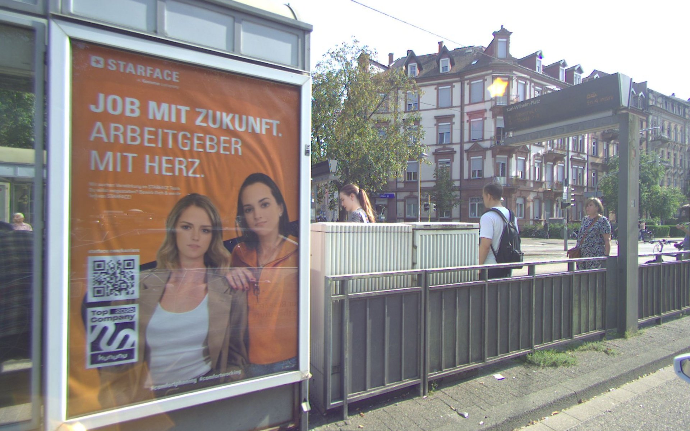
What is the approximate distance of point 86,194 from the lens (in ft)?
5.60

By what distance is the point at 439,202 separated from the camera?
3187 cm

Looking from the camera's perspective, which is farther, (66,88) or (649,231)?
(649,231)

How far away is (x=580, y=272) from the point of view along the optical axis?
553cm

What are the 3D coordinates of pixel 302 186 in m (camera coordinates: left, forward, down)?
(0.28, 2.20, -0.19)

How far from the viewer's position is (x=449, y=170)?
118 feet

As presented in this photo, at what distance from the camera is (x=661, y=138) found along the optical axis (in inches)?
1899

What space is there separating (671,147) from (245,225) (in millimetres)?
71172

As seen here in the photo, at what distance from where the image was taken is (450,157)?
3597 cm

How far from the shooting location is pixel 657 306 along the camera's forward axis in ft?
16.4

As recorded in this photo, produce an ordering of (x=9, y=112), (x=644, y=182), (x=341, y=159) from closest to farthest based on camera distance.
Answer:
(x=9, y=112) < (x=341, y=159) < (x=644, y=182)

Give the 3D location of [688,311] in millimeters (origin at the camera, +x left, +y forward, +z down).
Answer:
(-5238, 5445, 1386)

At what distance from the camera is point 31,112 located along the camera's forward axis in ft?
5.19

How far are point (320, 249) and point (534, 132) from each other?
4477mm

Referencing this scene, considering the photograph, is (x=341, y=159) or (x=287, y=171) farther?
(x=341, y=159)

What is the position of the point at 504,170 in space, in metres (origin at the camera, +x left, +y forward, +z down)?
(-15.11, 34.13, -4.40)

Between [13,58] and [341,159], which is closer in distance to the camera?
[13,58]

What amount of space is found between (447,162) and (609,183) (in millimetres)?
18004

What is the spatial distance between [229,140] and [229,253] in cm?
62

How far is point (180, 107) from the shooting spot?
1901mm

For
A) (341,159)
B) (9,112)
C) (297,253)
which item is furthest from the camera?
(341,159)

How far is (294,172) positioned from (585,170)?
4834 centimetres

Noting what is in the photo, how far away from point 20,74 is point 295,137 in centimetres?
131
